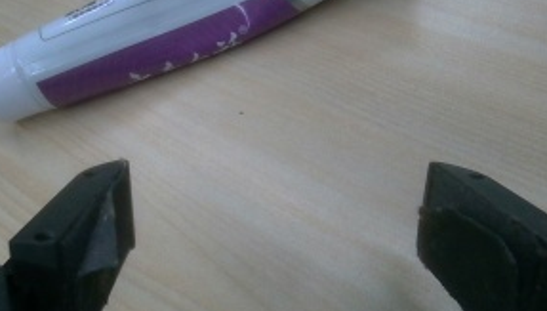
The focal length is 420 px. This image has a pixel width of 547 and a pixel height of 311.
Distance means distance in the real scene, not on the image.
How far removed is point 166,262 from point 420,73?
4.57 inches

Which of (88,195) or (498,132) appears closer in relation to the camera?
(88,195)

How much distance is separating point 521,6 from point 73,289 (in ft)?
0.620

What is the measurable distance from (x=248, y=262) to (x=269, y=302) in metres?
0.014

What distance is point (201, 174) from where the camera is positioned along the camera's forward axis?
0.491 feet

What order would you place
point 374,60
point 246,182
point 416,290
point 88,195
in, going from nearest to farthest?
1. point 88,195
2. point 416,290
3. point 246,182
4. point 374,60

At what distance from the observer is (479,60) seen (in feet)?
0.535

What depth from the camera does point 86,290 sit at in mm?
67

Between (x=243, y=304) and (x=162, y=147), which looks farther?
(x=162, y=147)

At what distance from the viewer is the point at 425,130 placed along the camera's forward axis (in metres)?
0.150

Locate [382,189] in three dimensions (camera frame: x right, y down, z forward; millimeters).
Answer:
(36, 11, 141)

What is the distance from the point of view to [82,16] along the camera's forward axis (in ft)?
0.494

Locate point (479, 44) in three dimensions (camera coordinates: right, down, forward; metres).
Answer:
(0.079, -0.043, 0.167)

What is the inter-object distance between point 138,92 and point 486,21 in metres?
0.144

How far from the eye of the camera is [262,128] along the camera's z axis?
0.515 feet

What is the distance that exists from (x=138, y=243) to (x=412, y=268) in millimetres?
89

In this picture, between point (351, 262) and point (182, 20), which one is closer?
point (351, 262)

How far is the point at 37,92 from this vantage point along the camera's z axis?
15.1 cm

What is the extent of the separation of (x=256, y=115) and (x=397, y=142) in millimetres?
52

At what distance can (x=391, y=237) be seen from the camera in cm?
13.3

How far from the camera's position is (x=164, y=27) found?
0.516ft

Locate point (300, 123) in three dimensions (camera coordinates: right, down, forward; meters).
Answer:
(0.010, -0.012, 0.157)

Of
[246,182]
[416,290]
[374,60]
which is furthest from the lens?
[374,60]
